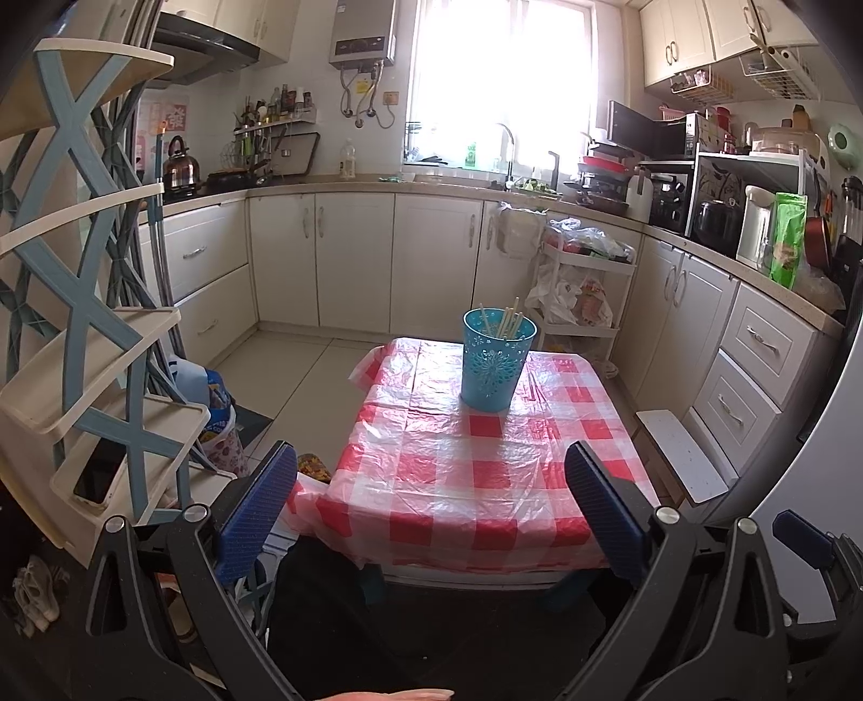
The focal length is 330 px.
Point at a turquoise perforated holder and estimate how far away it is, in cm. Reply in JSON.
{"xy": [498, 360], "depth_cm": 54.3}
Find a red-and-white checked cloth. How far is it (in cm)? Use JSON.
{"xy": [464, 475], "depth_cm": 46.7}
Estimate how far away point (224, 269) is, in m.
1.292
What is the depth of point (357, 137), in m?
1.615
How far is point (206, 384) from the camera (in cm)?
70.7
